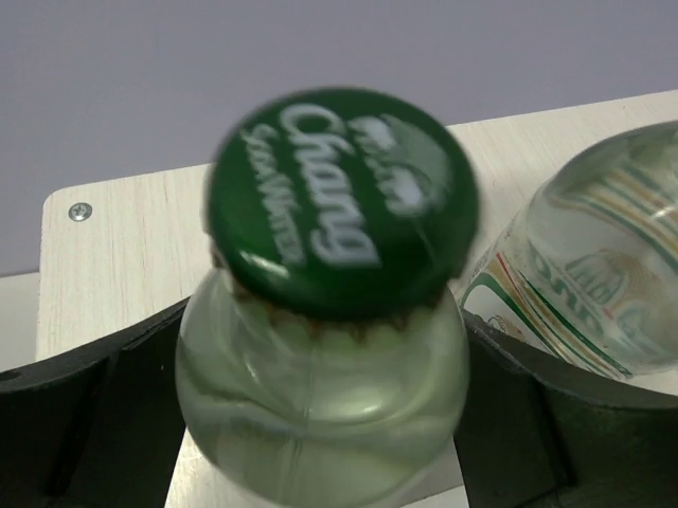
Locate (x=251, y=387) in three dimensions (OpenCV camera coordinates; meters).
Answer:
(-0.020, 0.031, 0.096)

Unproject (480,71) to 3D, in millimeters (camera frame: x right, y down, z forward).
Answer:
(150, -195, 432)

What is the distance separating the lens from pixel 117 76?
13.76 inches

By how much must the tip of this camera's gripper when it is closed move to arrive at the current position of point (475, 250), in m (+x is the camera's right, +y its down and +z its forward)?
(0.082, -0.021, 0.081)

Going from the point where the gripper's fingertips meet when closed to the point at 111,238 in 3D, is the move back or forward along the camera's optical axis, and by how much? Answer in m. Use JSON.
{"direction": "forward", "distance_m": 0.068}

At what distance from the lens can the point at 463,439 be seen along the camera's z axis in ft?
0.373

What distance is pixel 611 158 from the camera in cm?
10.5

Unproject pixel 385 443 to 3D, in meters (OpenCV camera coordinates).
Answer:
(0.011, 0.044, 0.098)

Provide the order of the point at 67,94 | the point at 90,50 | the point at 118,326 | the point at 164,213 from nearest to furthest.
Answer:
1. the point at 118,326
2. the point at 164,213
3. the point at 90,50
4. the point at 67,94

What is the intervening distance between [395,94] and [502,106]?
0.141 m

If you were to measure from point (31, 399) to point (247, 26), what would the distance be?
34.6cm

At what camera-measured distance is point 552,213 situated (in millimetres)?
114

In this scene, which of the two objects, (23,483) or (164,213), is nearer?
(23,483)

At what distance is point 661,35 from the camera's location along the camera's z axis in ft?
1.463

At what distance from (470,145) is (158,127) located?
302 millimetres

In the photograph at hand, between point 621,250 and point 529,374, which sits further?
point 621,250

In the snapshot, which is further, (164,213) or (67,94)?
(67,94)

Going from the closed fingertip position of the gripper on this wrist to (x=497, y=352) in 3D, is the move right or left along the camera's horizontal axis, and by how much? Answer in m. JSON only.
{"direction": "right", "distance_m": 0.042}

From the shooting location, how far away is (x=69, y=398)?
73mm

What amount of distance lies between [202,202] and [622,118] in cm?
29.3

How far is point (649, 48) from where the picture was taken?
0.458 m

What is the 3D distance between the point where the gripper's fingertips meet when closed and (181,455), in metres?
0.092

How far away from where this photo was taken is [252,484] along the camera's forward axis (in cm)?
9.9

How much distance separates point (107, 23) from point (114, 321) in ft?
0.807

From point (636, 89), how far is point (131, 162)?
608 mm

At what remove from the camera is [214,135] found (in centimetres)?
43.1

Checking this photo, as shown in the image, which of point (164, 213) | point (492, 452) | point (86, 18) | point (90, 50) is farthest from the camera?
point (90, 50)
